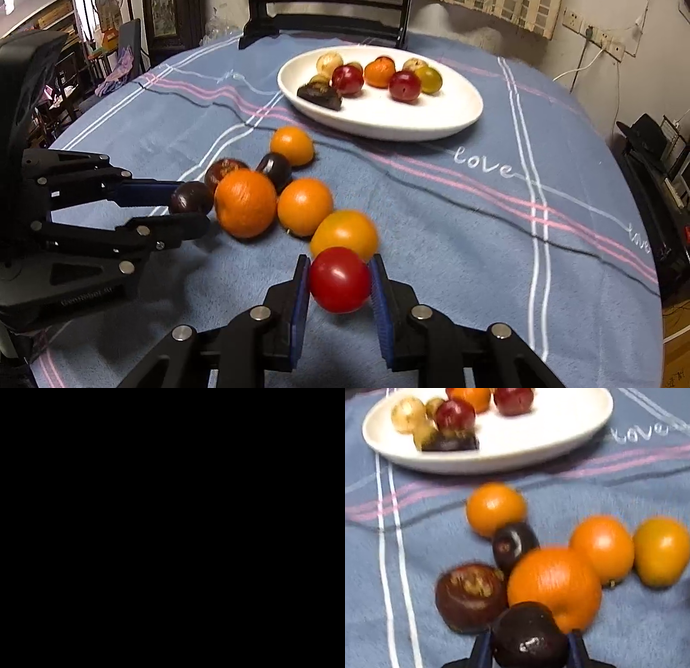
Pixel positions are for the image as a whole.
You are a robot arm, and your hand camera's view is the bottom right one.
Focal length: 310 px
- distance camera the brown fruit near 470,596
Give it in centimetres.
- 15.1 cm
- What's the camera's distance to the dark plum near 530,641, in centimetres?
- 10.6 cm
- Depth reading at the yellow-orange fruit near 662,551, in centimetres?
- 15.6 cm
- So how far away from us is the spot at 682,396 in this picture, in centimetres?
- 35.9 cm
- Depth reading at the spot at 544,628, in centimetres?
- 10.9 cm
- How far is the yellow-orange fruit near 662,551 from the brown fruit near 470,596, in centimetres?
- 10.5 cm
- Tell me how far into the scene the spot at 505,548 sits, measured from the camera. Give it in centimetres.
- 17.2 cm
- What depth would a depth sensor at the camera report for the spot at 480,517, in centimetres?
- 18.9 cm
